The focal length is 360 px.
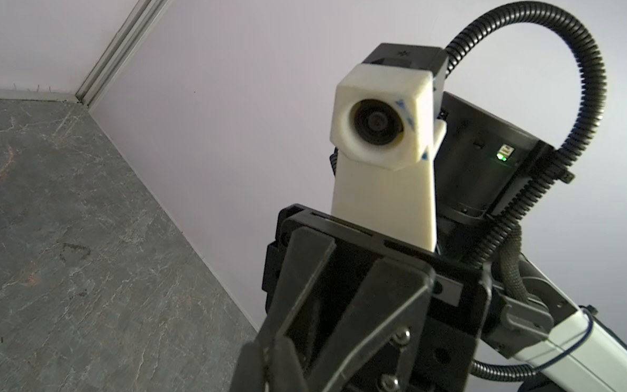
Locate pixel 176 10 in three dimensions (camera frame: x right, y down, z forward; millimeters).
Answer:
(-283, -360, 677)

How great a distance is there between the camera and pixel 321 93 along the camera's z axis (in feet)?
2.21

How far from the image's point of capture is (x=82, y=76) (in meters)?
0.70

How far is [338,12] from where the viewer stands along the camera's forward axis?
643 millimetres

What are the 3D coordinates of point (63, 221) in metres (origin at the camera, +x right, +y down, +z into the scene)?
(-0.377, 0.036, 0.493)

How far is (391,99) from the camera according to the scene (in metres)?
0.13

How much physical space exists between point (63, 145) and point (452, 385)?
2.199ft

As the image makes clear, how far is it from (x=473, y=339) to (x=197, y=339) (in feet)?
1.66

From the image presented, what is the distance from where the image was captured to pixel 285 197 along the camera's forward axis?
71.8 centimetres

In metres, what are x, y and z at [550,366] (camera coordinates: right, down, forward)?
(0.181, 0.123, 0.325)

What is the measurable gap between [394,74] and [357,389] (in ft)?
0.38

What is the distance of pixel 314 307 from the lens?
0.15 m

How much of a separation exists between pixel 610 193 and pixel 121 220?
2.658ft

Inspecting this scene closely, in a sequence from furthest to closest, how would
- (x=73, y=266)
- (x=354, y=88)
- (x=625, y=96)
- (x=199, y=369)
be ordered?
(x=625, y=96) → (x=199, y=369) → (x=73, y=266) → (x=354, y=88)

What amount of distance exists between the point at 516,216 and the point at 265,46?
575 mm

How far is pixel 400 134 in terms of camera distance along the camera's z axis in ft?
0.46

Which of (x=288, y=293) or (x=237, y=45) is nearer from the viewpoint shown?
(x=288, y=293)

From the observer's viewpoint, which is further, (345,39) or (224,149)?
(224,149)

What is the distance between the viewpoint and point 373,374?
0.15 meters

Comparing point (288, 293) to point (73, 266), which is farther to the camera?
point (73, 266)

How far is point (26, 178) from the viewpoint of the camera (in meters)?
0.48

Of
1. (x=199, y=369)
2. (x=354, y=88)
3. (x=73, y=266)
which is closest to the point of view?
(x=354, y=88)

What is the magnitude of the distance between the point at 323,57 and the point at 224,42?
7.91 inches
